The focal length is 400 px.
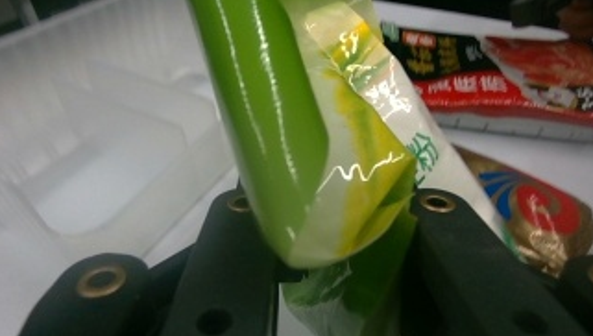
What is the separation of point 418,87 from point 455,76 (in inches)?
1.24

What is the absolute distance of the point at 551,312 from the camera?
5.5cm

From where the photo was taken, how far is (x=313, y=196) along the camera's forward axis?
6.5 cm

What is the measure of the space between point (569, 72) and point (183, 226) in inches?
12.88

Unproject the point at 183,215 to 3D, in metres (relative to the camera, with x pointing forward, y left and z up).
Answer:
(0.266, 0.075, -0.031)

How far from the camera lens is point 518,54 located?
0.351 m

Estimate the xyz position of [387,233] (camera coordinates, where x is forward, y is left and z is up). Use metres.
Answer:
(0.074, -0.016, -0.012)

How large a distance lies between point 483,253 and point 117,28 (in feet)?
1.091

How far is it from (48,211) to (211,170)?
0.369ft

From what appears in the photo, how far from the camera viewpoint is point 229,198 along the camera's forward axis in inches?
3.38

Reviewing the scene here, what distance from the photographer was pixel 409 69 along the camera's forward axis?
36.0 centimetres

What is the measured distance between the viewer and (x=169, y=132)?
0.813 feet

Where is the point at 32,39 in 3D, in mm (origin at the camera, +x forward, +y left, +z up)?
(264, 179, 87)

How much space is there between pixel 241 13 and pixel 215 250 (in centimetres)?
4.0

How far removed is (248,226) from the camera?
0.076 metres

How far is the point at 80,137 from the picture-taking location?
31.0 centimetres

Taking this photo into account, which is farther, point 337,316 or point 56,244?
point 56,244

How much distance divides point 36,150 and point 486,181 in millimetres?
312

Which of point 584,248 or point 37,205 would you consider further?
point 37,205

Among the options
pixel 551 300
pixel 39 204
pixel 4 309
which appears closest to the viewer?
pixel 551 300

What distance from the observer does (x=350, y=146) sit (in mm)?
70

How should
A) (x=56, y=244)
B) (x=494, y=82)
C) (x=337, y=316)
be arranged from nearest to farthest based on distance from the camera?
(x=337, y=316) → (x=56, y=244) → (x=494, y=82)

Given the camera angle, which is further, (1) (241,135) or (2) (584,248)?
(2) (584,248)
